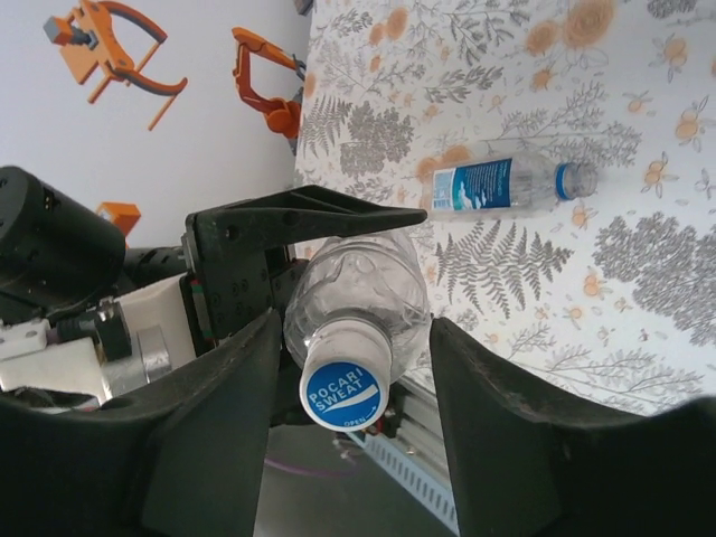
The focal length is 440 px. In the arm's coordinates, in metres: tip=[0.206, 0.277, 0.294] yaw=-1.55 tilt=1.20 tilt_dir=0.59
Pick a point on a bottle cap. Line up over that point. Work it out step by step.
Bottle cap: at (347, 389)
Going straight down, the gripper lands at: (362, 322)
Offset right in the image ≈ 0.004 m
Offset up in the image ≈ -0.021 m
Image right, in the arm's axes = (cos(yaw), sin(yaw)) = (cos(-1.55), sin(-1.55)) = (0.021, -1.000)
Image up, in the arm's axes = (-sin(yaw), cos(yaw)) = (1.000, 0.021)
Move = offset right × image right + offset up × image up = 0.004 × (0.021, -1.000) + (-0.021) × (1.000, 0.021) = (-0.021, -0.004) m
New position = tip + move = (0.206, 0.277) + (-0.021, -0.004) = (0.185, 0.273) m
Distance to move = √((-0.021)² + (-0.004)²) = 0.021 m
Lined up before the move (within 0.02 m)? 0.021 ≥ 0.02, so no
